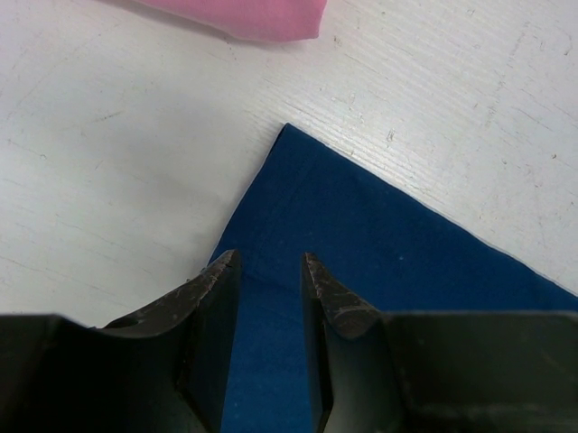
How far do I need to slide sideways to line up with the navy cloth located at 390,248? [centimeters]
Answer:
7.5 cm right.
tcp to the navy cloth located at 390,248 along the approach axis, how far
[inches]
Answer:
1.9 in.
